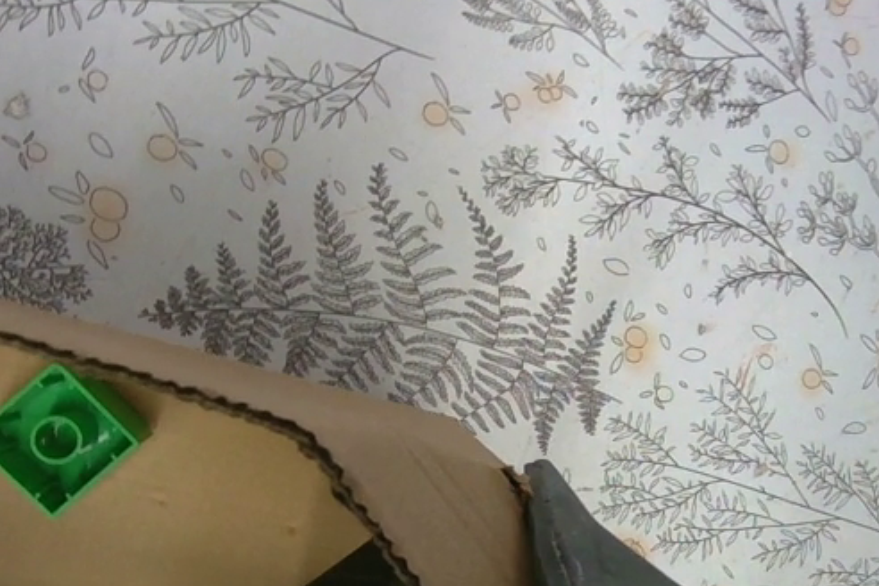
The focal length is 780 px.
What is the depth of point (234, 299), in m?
0.248
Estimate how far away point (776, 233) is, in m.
0.301
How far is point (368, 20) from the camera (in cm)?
25.5
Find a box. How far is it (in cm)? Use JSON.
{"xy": [284, 470], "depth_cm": 24.8}
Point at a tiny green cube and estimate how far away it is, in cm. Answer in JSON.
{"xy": [65, 431], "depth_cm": 22.8}
